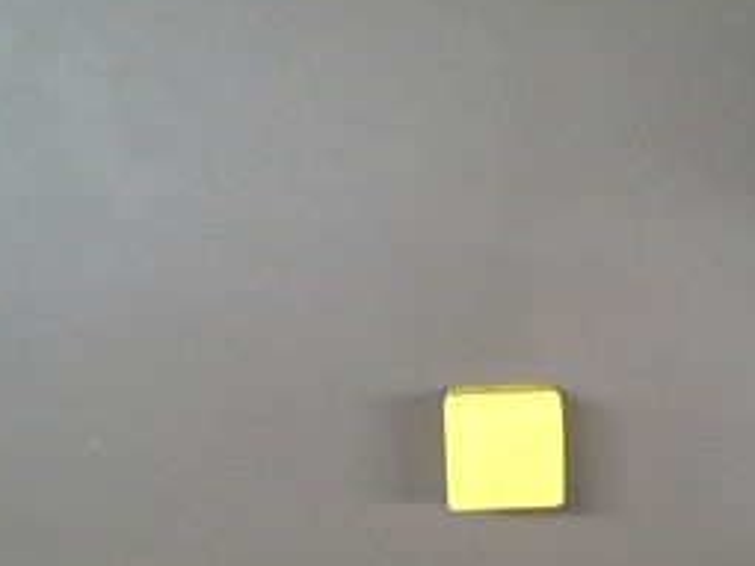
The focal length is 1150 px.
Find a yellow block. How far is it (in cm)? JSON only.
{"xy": [501, 431], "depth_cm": 49.0}
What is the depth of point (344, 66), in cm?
52.0
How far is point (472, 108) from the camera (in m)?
0.519
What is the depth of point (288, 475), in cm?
54.5
